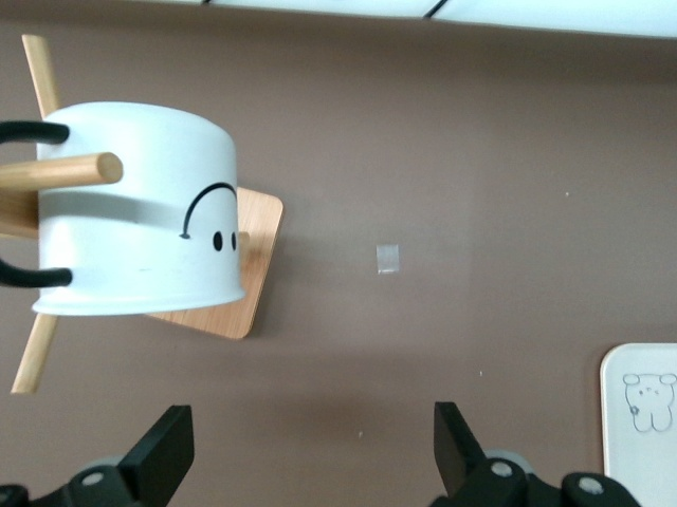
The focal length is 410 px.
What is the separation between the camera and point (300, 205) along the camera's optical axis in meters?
0.457

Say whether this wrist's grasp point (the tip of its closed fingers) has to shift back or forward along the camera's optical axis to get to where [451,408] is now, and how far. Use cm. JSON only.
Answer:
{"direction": "back", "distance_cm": 2.2}

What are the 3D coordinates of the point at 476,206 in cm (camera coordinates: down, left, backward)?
(-5.8, -15.1, -45.9)

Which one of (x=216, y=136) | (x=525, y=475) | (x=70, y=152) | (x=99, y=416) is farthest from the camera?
(x=99, y=416)

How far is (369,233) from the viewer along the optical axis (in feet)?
1.495

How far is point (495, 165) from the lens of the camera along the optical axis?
18.21 inches

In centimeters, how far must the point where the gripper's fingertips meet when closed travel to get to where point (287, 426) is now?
30.5

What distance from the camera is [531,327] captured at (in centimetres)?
45.0

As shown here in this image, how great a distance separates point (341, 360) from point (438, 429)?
308mm

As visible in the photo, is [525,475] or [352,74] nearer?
[525,475]

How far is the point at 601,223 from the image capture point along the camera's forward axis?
0.459m

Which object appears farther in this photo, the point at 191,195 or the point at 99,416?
the point at 99,416

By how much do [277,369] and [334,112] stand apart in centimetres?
29.4

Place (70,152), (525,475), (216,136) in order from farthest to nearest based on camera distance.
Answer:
(216,136) > (70,152) > (525,475)

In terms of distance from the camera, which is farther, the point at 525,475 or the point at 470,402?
the point at 470,402

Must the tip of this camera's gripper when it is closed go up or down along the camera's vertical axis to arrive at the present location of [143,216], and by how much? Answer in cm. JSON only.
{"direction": "up", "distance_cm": 7.9}

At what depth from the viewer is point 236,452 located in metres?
0.438

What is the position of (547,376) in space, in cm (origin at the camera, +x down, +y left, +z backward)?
(13.0, -22.6, -44.7)

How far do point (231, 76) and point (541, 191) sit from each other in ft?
1.234

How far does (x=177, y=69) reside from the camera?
46.7 centimetres

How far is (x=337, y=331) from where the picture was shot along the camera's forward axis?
448 mm

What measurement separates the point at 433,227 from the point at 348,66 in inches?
8.25

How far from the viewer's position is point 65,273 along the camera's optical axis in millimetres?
162

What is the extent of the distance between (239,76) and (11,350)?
0.395 m

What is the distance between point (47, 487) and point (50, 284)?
1.361ft

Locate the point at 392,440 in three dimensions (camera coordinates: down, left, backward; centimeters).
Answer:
(19.8, -5.5, -44.0)

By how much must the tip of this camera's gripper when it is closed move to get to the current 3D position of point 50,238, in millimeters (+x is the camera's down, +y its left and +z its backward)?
(-71, 111, -5)
